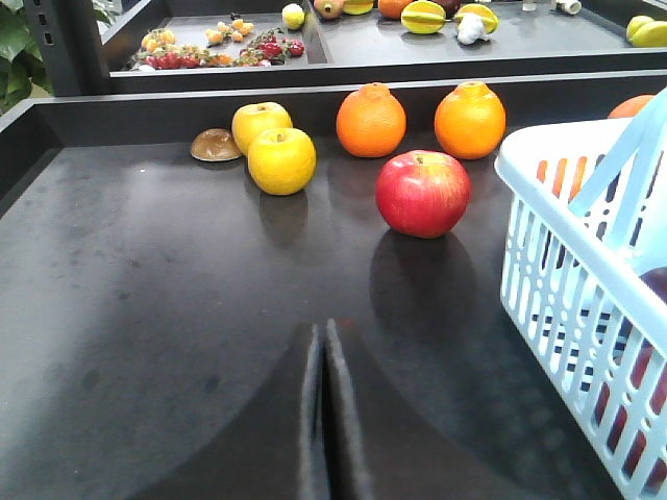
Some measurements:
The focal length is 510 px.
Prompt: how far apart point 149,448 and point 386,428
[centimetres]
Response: 32.1 centimetres.

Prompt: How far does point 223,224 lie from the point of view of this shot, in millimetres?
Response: 577 millimetres.

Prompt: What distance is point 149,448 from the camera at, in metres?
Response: 0.347 metres.

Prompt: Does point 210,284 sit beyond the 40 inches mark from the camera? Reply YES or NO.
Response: NO.

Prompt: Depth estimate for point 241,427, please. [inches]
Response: 3.0 inches.

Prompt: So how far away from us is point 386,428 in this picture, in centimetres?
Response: 7.4 centimetres.

